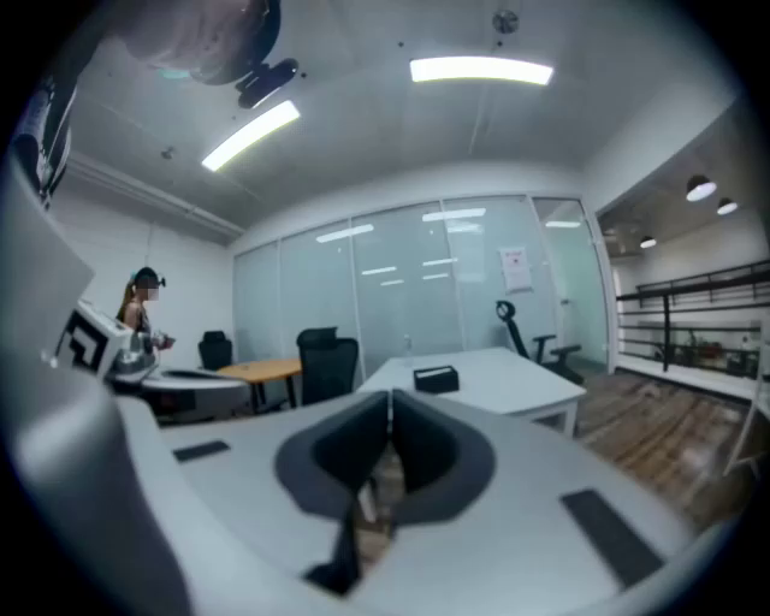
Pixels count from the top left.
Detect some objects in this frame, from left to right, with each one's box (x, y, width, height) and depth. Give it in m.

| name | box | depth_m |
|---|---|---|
| wooden table | [218, 359, 84, 51] | 1.370 |
| black office chair | [297, 327, 62, 78] | 1.219 |
| black box | [414, 366, 46, 29] | 0.758 |
| white paper poster | [499, 247, 33, 45] | 1.645 |

